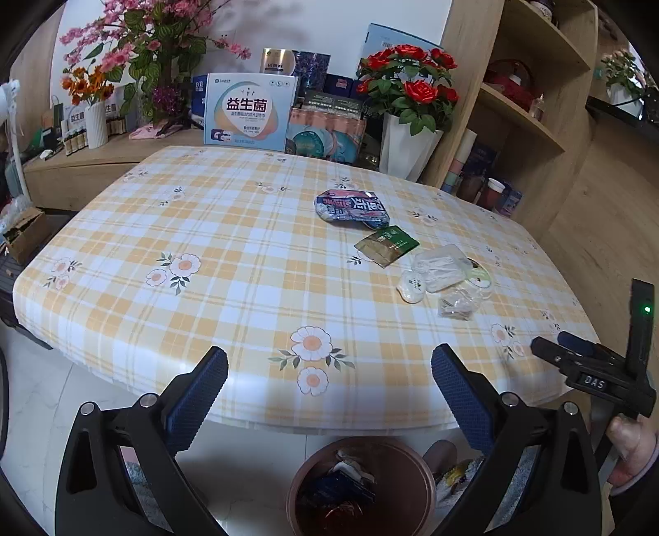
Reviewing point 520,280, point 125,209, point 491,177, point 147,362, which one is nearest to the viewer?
point 147,362

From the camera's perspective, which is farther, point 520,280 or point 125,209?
point 520,280

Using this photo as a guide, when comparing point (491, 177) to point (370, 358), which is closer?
point (370, 358)

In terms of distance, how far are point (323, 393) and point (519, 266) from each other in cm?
52.6

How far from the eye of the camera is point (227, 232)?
319 millimetres

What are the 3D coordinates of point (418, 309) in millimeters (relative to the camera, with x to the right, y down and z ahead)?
(110, 43, 293)

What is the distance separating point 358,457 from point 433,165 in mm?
786

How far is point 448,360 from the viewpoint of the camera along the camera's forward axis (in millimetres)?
92

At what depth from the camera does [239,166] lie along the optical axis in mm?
483

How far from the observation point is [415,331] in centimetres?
26.7

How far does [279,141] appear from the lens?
653 millimetres

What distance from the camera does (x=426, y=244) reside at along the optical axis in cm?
40.9

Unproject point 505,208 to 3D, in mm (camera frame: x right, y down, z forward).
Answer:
(664, -246, 758)

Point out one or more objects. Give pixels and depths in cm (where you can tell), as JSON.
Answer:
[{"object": "crumpled clear wrapper", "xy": [457, 303]}, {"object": "brown bin", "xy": [363, 486], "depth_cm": 41.3}, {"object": "small white packet", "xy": [412, 286], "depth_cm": 29.8}, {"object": "green sachet", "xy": [387, 245], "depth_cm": 36.1}, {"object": "clear plastic tray", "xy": [440, 268]}, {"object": "table", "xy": [205, 256], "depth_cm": 27.9}]

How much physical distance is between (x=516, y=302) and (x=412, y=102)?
0.503 metres

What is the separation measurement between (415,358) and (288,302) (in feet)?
0.474

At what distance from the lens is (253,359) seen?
0.205 meters

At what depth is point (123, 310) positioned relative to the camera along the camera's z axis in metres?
0.198
